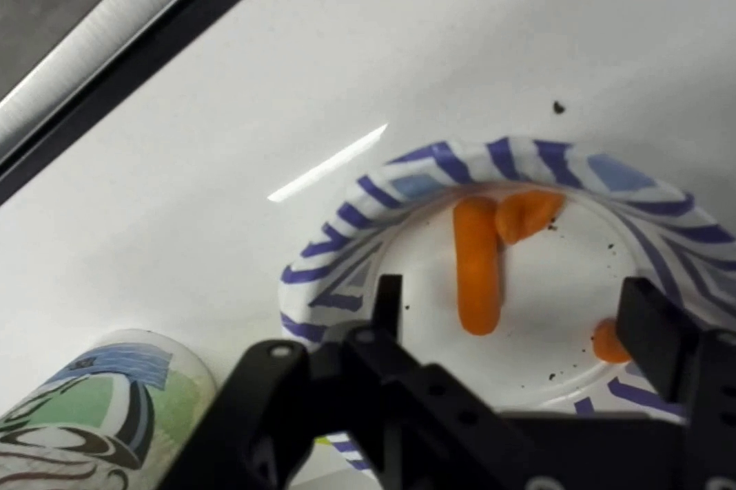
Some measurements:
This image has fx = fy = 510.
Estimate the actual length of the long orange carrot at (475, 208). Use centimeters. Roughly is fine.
5 cm
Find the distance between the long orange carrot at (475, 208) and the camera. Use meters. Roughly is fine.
0.16 m
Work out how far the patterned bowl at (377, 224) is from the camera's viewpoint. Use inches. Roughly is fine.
6 in
